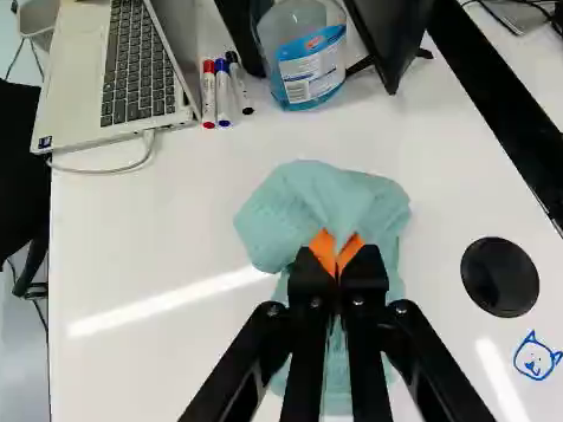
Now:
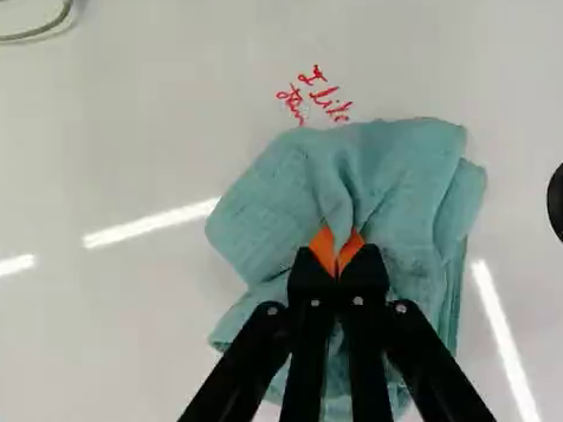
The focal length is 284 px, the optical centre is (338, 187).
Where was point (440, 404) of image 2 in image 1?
on the gripper
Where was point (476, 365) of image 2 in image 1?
hidden
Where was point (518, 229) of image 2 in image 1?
[444, 294]
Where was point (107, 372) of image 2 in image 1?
[150, 413]
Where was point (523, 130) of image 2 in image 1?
[441, 225]
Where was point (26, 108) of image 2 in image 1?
[113, 218]
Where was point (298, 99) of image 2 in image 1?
hidden
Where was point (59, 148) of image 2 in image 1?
[134, 245]
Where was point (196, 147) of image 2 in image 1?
[227, 242]
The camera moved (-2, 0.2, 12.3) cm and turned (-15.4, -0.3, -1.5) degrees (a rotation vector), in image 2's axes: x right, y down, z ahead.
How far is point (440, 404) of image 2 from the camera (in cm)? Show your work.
In image 1: it moves with the camera, so can't triangulate
Depth ≈ 9.1 cm
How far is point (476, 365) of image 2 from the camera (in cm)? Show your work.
In image 1: hidden, so can't triangulate
Depth ≈ 20.6 cm
